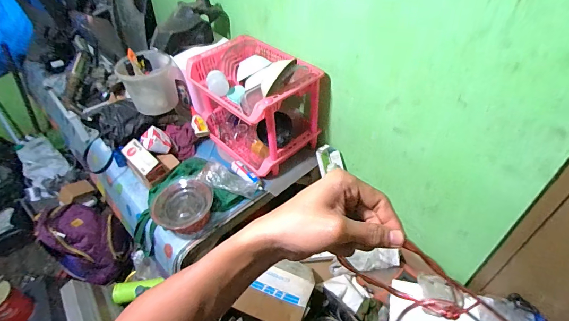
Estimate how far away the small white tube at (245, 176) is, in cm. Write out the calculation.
Endpoints: (231, 163), (263, 188)
True span ~ 15.4 cm
Span in the image = sqrt((263 - 231)**2 + (188 - 163)**2) = 41 px
Focal length ~ 320 px
Depth = focal length * true span / span in the image = 320 * 15.4 / 41 = 120.2 cm
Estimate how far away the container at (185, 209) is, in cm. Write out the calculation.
Endpoints: (150, 206), (212, 206)
True span ~ 21.1 cm
Span in the image = 212 - 150 = 62 px
Depth = focal length * true span / span in the image = 320 * 21.1 / 62 = 108.9 cm
